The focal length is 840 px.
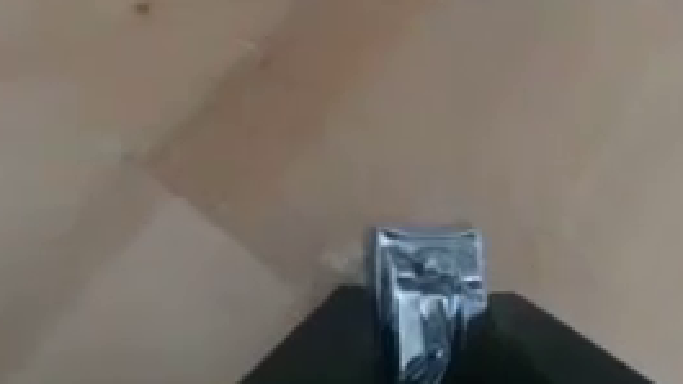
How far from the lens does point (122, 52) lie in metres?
0.104

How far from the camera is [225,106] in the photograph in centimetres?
10.6

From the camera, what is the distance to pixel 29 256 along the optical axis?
3.77 inches

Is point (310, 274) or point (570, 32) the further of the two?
point (570, 32)

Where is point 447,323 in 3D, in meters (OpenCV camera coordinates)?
(0.012, 0.015, 0.099)

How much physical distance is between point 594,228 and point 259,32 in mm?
53

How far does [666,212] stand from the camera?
0.120 metres

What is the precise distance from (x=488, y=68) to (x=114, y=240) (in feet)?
0.184

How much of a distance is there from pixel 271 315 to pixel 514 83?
1.89 inches

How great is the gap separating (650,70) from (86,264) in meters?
0.086

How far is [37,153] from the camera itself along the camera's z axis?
0.099 meters

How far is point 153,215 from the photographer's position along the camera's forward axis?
101 millimetres

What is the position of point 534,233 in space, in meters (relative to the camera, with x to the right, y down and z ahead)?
(0.026, 0.006, 0.114)

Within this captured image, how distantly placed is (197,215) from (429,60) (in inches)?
1.52

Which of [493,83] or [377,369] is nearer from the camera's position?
[377,369]

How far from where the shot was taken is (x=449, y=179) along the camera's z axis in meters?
0.112

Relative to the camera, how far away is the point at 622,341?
0.371 ft

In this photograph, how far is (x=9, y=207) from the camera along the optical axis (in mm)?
96

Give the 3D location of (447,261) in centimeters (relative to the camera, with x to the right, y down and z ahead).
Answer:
(1.3, 0.8, 10.3)
